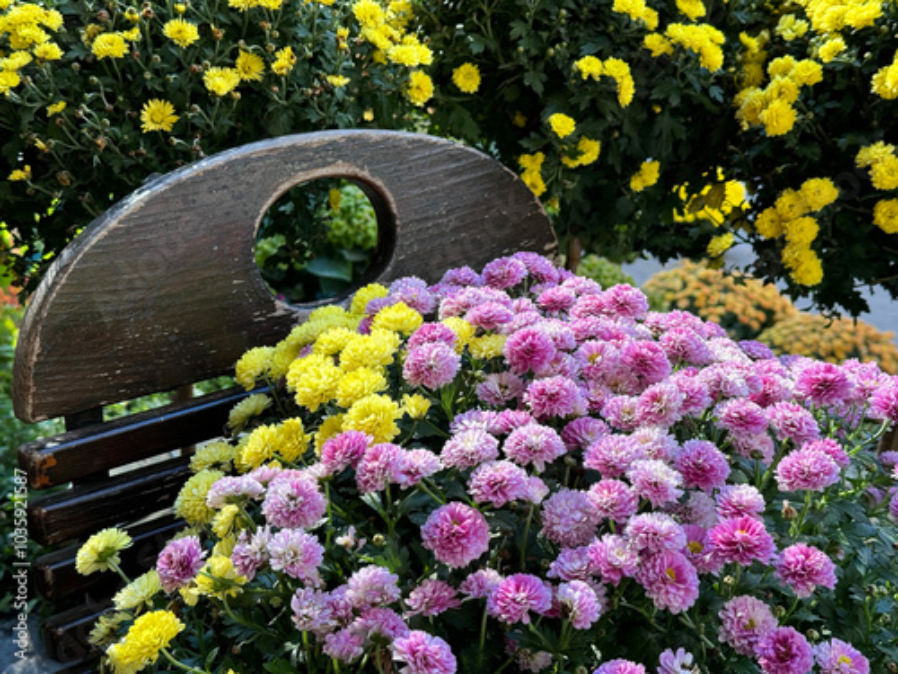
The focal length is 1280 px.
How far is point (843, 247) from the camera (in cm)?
160.9
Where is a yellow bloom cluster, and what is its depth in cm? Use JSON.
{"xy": [798, 227], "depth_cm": 158.1}
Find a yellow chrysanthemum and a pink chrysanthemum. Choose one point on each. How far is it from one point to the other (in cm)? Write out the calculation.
Yellow chrysanthemum: at (374, 417), depth ≈ 98.4 cm
Pink chrysanthemum: at (457, 534), depth ≈ 91.3 cm
Gap across the image ≈ 10.1 cm
Depth gap = 98.4 - 91.3 = 7.1 cm
Total distance = √(gap across the image² + depth gap²) = √(10.1² + 7.1²) = 12.3 cm
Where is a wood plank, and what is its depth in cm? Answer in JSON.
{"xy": [209, 277], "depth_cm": 118.5}
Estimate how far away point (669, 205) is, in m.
1.708
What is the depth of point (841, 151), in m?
1.567
